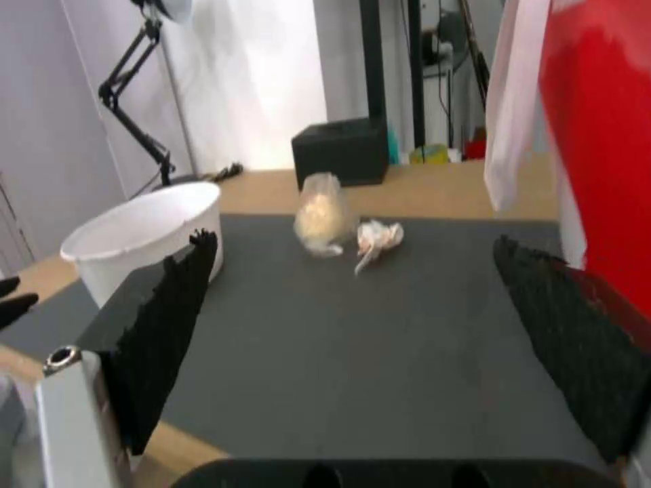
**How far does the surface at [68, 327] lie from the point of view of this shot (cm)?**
Depth: 48.4 cm.

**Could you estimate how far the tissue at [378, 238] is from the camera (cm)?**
It's about 47.0 cm away.

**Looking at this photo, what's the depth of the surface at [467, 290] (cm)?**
About 39.7 cm.

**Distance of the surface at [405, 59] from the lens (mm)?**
Its depth is about 1414 mm.

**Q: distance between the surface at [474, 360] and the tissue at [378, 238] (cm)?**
Looks like 19.0 cm.

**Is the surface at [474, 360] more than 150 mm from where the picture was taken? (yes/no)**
Yes.

